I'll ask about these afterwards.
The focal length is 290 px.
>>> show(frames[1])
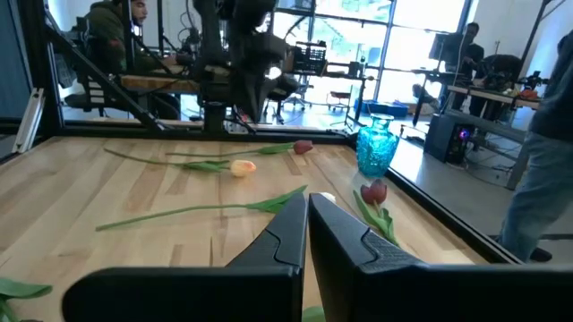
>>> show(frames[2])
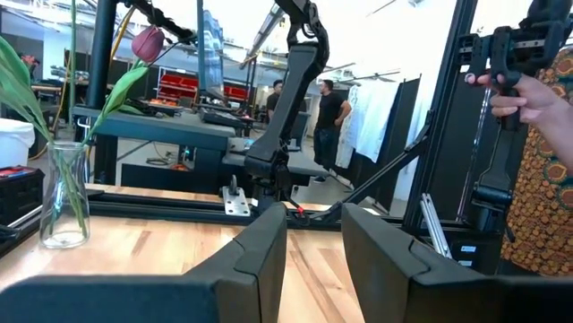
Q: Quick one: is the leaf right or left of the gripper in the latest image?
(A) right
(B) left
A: (B)
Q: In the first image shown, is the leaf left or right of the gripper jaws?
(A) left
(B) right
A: (A)
